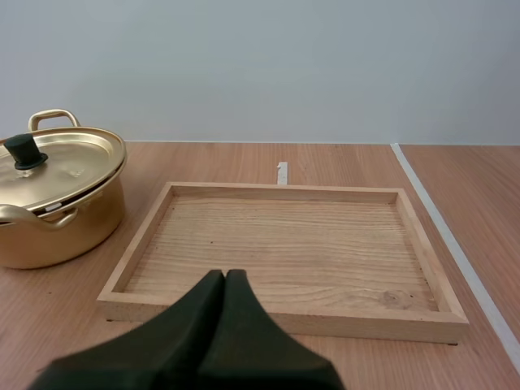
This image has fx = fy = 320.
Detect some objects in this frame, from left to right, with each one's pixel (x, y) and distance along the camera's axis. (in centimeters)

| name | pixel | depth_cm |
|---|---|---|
| gold metal pot | [61, 192] | 26.1 |
| wooden tray | [321, 261] | 27.7 |

